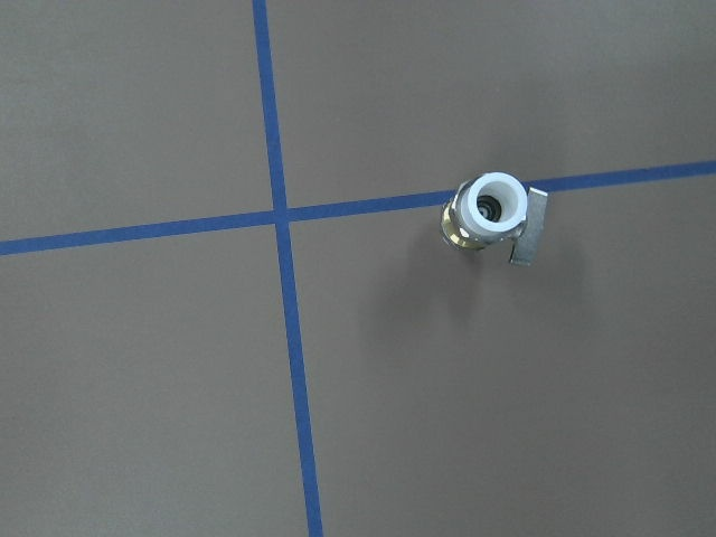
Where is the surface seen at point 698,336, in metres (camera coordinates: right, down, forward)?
(0.244, 0.047, 0.371)

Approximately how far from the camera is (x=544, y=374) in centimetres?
37.0

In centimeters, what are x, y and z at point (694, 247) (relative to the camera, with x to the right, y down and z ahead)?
(24.2, -1.6, 37.3)

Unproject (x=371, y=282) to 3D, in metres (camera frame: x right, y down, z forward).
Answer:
(0.010, 0.008, 0.372)

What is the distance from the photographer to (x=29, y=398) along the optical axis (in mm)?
369

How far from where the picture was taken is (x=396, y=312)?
0.371 metres

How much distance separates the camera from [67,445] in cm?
36.8

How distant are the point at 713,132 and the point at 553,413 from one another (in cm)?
23.5

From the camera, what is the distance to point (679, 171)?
14.75 inches

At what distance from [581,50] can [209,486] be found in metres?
0.411

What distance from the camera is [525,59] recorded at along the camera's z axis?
37.7cm

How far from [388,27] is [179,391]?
0.991 ft

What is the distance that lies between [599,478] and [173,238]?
347 millimetres

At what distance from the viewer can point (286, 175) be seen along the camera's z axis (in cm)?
37.4

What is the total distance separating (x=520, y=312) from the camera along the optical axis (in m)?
0.372

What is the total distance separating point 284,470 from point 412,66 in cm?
30.4

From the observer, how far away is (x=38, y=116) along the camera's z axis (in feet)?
1.230

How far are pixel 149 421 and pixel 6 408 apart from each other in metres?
0.103
